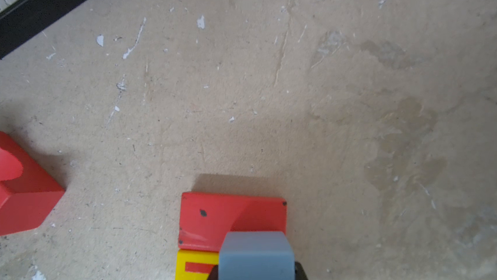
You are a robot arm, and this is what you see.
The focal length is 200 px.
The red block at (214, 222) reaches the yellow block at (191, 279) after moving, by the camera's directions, 1.3 centimetres to the left, 2.9 centimetres down and 0.1 centimetres back.
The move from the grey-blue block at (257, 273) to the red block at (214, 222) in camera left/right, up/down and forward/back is 2.3 centimetres to the left, 1.0 centimetres up and 3.2 centimetres forward.
